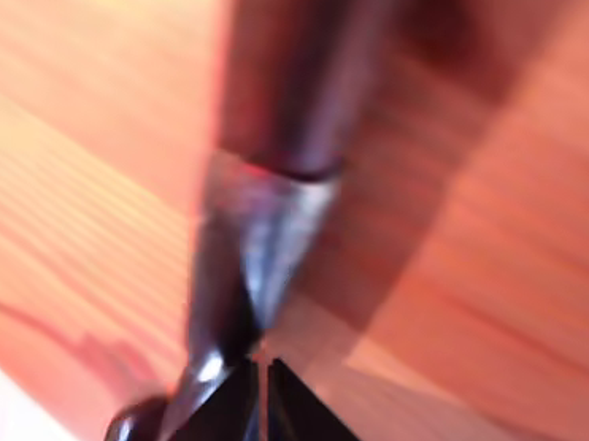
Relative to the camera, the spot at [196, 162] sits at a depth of 143 millimetres.
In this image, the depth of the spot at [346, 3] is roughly 113 millimetres.
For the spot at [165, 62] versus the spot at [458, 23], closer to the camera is the spot at [458, 23].
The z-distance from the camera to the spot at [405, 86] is 114 millimetres.
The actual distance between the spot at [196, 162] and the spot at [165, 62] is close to 20 millimetres.
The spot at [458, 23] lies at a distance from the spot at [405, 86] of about 12 millimetres.
